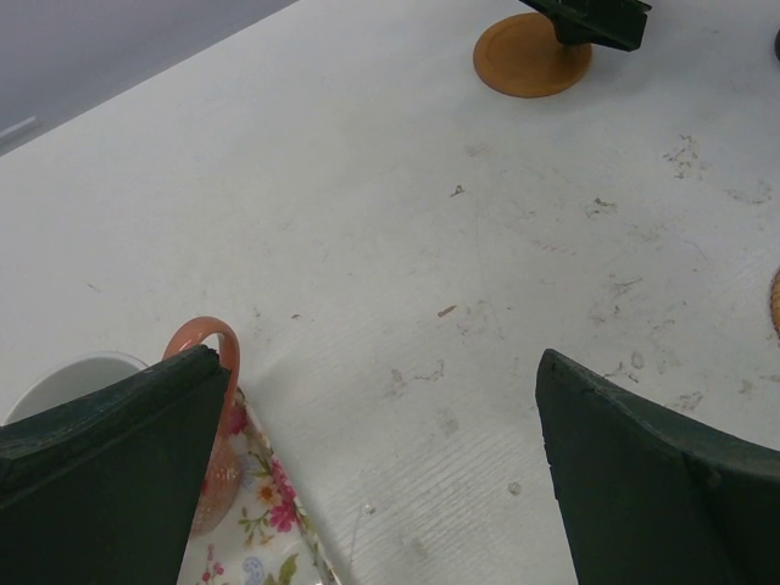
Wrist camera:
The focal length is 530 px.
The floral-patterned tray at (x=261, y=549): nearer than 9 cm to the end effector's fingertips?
nope
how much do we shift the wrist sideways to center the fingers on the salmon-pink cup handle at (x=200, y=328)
left: 9.0 cm
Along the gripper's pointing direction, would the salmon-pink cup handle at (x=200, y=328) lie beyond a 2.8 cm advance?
yep
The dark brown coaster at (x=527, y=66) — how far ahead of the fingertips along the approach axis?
around 31.4 cm
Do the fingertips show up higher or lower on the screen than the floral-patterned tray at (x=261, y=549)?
higher
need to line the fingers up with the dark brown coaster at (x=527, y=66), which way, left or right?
right
